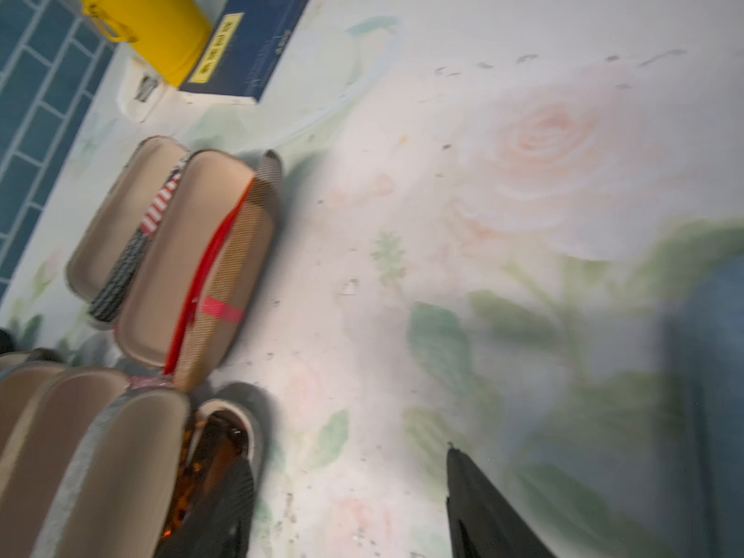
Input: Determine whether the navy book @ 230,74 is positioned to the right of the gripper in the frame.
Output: no
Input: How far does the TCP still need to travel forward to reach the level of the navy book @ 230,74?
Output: The navy book @ 230,74 is 32.6 cm ahead.
